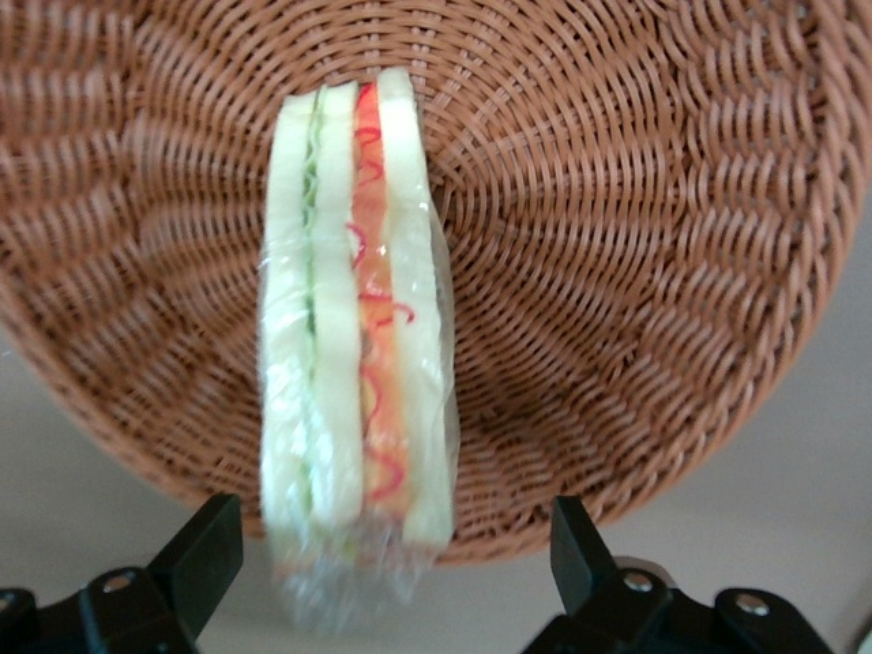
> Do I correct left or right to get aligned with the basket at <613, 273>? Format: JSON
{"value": "right"}
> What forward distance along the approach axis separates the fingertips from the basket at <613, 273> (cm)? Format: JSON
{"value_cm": 6.3}
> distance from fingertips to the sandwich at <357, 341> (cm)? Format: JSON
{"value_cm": 5.7}
